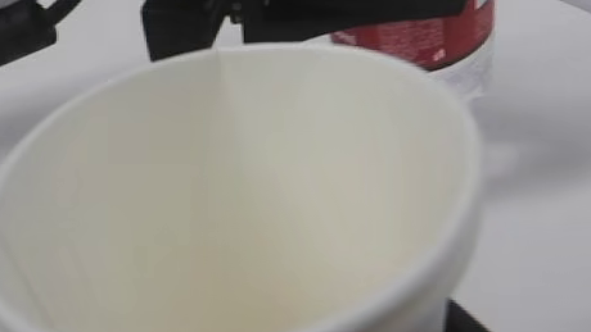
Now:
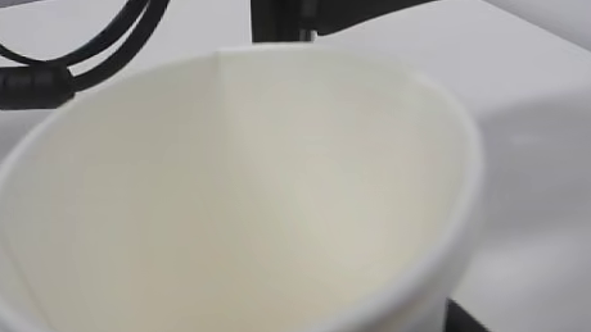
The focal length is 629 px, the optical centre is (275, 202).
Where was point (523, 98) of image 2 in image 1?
[517, 60]
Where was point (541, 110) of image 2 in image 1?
[535, 71]
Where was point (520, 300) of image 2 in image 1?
[503, 250]
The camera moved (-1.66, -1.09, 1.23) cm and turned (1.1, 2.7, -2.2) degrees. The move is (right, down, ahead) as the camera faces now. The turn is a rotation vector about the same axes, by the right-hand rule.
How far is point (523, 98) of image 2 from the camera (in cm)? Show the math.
Match in image 1: (517, 60)
Lens distortion: small
Corrected for the turn = (517, 60) rotated by (-1.1, -2.7, 2.2) degrees = (488, 84)
Shift in x = 488 - 523 = -35 px
Pixels from centre = 488 - 275 = 213 px
Depth = (focal length * move right - pixels from centre * move ahead) / shift = (629 * (-1.66) - 213 * 1.23) / (-35) = (-1044.14 - 261.99) / (-35) = -1306.13 / (-35) = 37.3 cm
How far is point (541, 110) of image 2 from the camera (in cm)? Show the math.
Match in image 1: (535, 71)
Lens distortion: small
Corrected for the turn = (535, 71) rotated by (-1.1, -2.7, 2.2) degrees = (505, 95)
Shift in x = 505 - 541 = -36 px
Pixels from centre = 505 - 275 = 230 px
Depth = (focal length * move right - pixels from centre * move ahead) / shift = (629 * (-1.66) - 230 * 1.23) / (-36) = (-1044.14 - 282.9) / (-36) = -1327.04 / (-36) = 36.9 cm
